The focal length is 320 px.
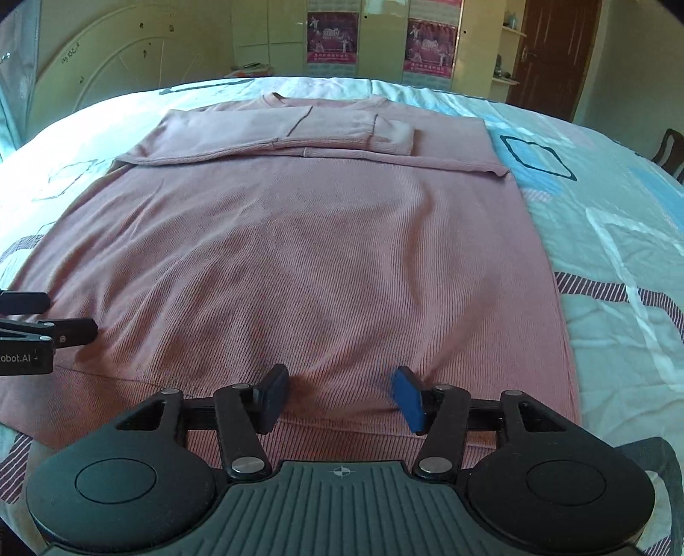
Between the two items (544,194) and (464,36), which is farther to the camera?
(464,36)

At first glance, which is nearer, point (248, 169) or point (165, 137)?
point (248, 169)

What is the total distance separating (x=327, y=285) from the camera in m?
0.199

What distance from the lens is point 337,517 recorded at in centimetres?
4.4

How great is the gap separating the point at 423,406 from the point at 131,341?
0.558ft

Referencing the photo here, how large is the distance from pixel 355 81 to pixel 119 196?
52.4 cm

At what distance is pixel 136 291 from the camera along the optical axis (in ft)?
0.630

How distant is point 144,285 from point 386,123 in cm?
33.6

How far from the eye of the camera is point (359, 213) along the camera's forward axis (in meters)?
0.250

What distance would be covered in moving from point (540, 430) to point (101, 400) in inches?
8.15

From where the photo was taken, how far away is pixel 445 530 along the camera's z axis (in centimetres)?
4.0

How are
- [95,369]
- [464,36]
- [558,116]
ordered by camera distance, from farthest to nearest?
[558,116] > [464,36] > [95,369]

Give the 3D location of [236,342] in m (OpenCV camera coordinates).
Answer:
(-0.059, 0.026, 0.169)

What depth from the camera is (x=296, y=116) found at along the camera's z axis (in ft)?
1.237

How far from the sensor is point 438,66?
6.419 feet

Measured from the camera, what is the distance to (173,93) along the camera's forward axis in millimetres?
560

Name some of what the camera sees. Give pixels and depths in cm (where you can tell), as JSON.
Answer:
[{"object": "brown door", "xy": [551, 56]}, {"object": "rounded headboard", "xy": [128, 64], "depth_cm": 90.9}]

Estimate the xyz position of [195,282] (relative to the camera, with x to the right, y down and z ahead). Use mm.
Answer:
(-95, -8, 191)
